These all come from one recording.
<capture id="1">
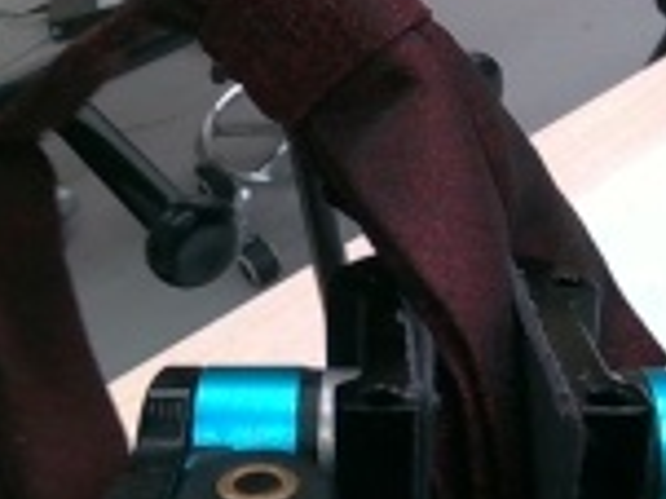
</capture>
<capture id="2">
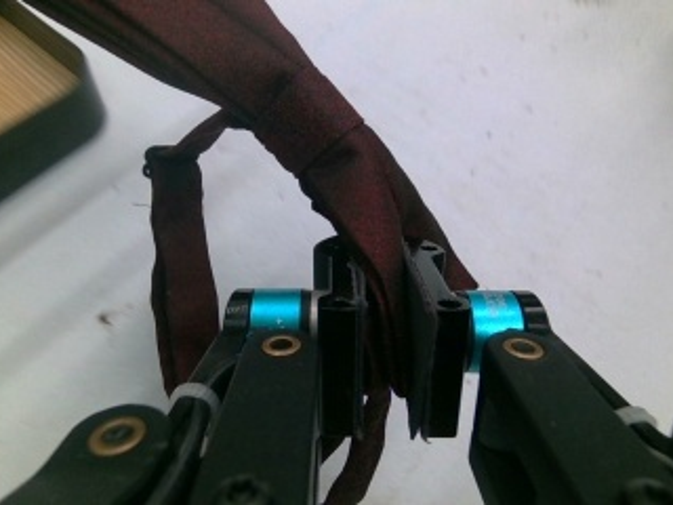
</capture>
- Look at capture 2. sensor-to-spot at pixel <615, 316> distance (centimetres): 20
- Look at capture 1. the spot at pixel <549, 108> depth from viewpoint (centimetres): 160
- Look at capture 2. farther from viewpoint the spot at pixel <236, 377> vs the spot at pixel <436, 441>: spot at pixel <436, 441>
